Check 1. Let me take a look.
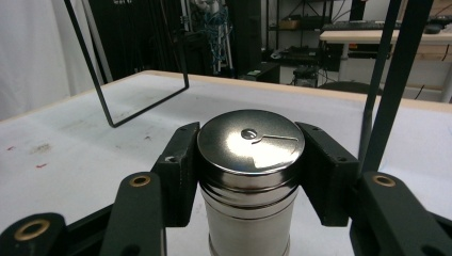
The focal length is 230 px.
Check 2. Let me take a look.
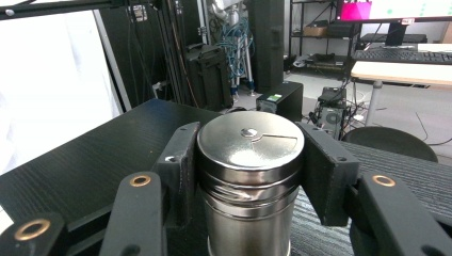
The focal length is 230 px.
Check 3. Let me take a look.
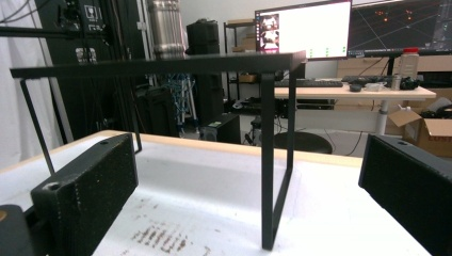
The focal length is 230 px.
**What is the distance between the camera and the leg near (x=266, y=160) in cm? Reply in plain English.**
Approximately 22.7 cm.

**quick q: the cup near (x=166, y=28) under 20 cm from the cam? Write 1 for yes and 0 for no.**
0

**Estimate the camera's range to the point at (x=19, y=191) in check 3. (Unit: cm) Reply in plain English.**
Depth: 42.4 cm.

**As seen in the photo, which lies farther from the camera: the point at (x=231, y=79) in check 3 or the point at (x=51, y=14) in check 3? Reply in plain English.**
The point at (x=231, y=79) in check 3, I'd say.

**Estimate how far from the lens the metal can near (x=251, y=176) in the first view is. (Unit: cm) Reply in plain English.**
Looks like 7.2 cm.

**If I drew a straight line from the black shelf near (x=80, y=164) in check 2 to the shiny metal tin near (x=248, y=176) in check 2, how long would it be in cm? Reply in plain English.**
Around 21.3 cm.

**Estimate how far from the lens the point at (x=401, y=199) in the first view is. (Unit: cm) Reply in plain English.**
5.8 cm.

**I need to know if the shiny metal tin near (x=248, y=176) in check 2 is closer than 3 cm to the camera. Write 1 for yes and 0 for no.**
0

